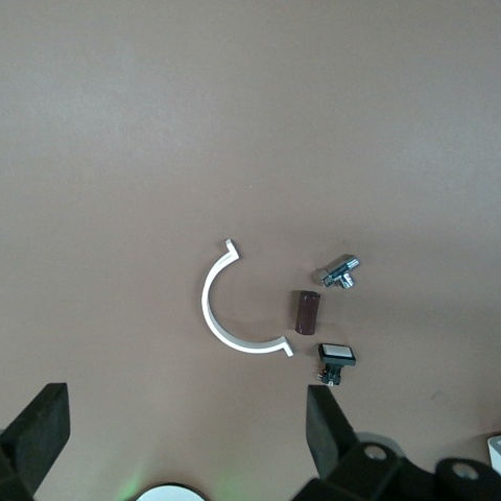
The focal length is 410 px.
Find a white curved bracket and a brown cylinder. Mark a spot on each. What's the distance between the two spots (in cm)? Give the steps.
White curved bracket: pixel (232, 256), depth ≈ 58.6 cm
Brown cylinder: pixel (308, 303), depth ≈ 59.0 cm
Offset across the image ≈ 13.1 cm
Depth offset = 59.0 − 58.6 = 0.4 cm
Straight-line distance = √(offset across the image² + depth offset²) = √(13.1² + 0.4²) = 13.1 cm
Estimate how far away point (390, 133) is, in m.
0.556
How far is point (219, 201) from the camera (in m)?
0.591
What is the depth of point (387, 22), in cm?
52.6
